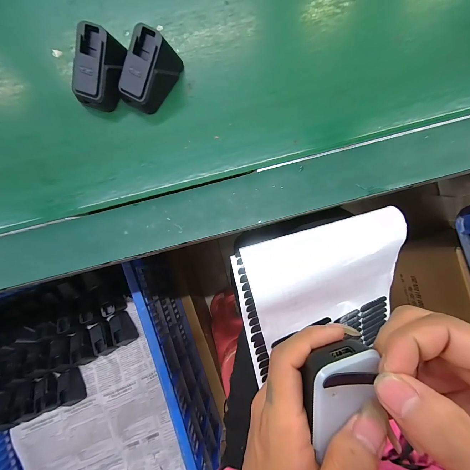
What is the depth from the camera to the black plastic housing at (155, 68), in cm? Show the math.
Edges: (160, 34), (126, 103)
Physical size across the line of sight: about 7.7 cm
Size in the image = sqrt((160 - 126)^2 + (103 - 34)^2) = 77 px
Focal length: about 250 px
Distance = focal length * physical size / size in the image = 250 * 7.7 / 77 = 25.0 cm
